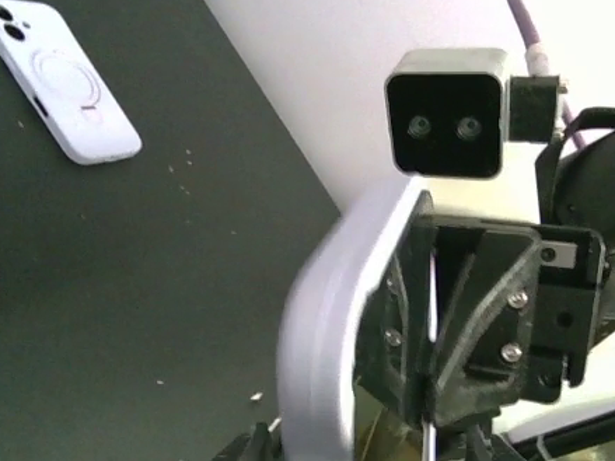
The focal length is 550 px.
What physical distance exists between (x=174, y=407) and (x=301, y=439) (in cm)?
35.8

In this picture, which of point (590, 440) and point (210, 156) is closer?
point (210, 156)

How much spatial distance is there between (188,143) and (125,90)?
0.076m

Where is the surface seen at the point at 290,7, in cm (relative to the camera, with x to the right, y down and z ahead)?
(-2.1, -30.5, 78.4)

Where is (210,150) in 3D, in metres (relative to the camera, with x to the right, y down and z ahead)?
(-0.102, -0.084, 0.612)

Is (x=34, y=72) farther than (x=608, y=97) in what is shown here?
No

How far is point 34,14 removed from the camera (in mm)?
498

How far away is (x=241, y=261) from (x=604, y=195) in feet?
1.221

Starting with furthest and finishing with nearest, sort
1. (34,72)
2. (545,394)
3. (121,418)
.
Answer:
1. (34,72)
2. (121,418)
3. (545,394)

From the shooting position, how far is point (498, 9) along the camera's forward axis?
0.668m

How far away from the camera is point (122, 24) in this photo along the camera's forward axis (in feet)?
1.984

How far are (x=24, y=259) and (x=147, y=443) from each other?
0.150 metres

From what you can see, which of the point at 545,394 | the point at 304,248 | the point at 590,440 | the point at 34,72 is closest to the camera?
the point at 545,394

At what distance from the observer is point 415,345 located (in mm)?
151

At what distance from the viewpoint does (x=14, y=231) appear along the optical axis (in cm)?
39.6

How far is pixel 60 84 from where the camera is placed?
0.480 meters

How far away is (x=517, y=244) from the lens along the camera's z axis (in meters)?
0.185

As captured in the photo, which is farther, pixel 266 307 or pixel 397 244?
pixel 266 307

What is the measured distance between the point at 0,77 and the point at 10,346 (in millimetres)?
220

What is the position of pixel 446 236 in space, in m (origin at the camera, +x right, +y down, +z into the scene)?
(0.052, 0.002, 0.204)

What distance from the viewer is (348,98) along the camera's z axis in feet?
2.568

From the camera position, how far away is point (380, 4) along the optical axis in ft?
2.397

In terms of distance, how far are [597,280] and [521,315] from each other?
38 millimetres
